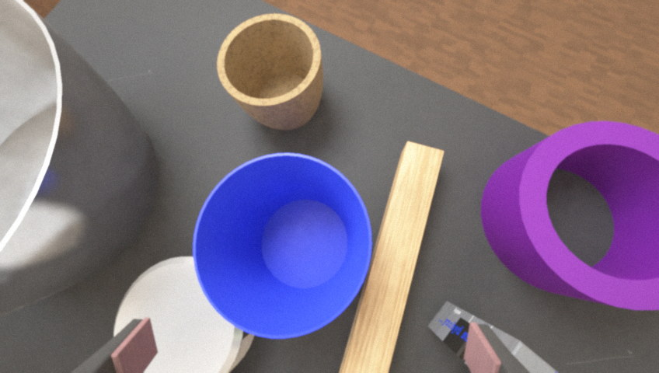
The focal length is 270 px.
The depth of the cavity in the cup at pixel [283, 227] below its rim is 6.9 cm.
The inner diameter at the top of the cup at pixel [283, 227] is 8.6 cm.
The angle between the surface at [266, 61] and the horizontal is 80°.
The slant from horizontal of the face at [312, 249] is 0°.
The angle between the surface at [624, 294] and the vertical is 90°.
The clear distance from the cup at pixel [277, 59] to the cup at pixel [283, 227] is 4.5 cm.
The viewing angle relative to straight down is 14°.
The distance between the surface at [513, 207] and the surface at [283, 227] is 15.1 cm.
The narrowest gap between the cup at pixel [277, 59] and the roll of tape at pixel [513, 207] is 13.9 cm.
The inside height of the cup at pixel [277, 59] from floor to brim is 5.1 cm.
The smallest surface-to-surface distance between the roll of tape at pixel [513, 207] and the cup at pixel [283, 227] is 9.1 cm.
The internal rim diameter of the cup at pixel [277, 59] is 6.1 cm.
